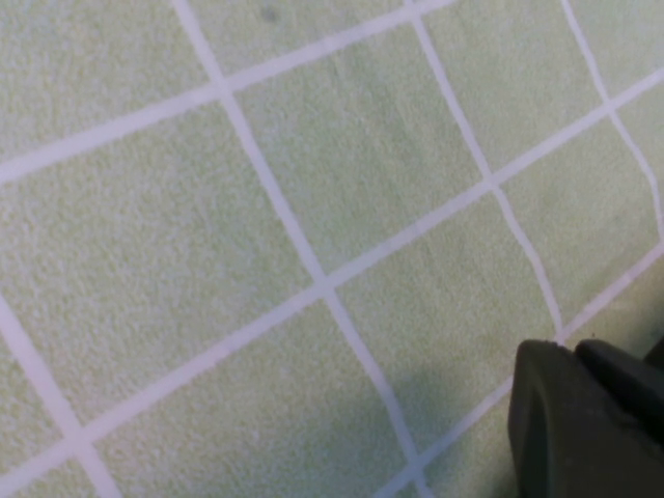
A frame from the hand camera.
Query: In this image, is the spot at x=323, y=177 over 5 centimeters away from the camera?
Result: Yes.
Query: In this image, is the spot at x=371, y=353 over 5.7 centimeters away from the camera?
Result: Yes.
Query: In this image, is the spot at x=531, y=20 over 10 centimeters away from the camera?
Result: Yes.
